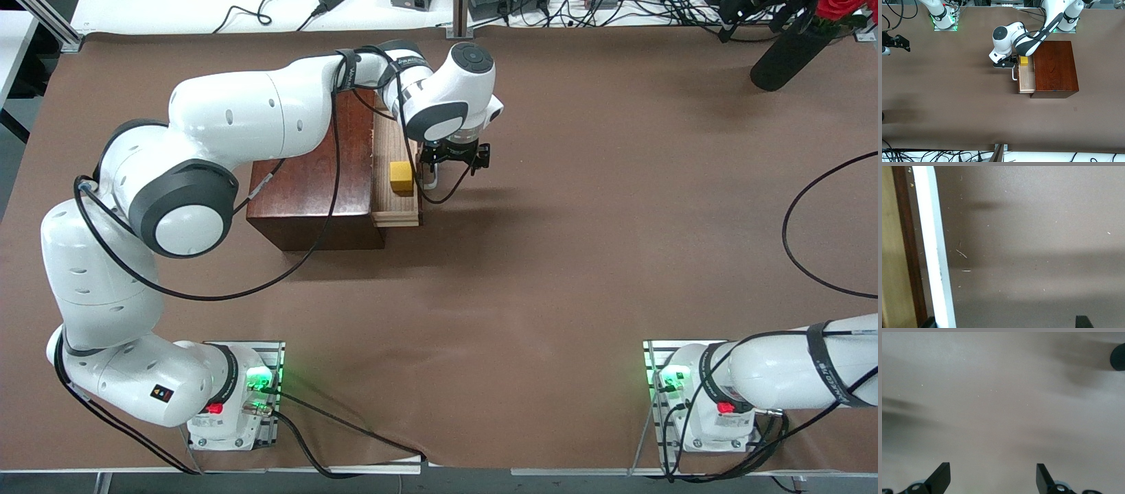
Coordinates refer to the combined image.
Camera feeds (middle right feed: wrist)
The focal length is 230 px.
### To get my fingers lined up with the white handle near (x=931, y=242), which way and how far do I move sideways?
Left 43mm.

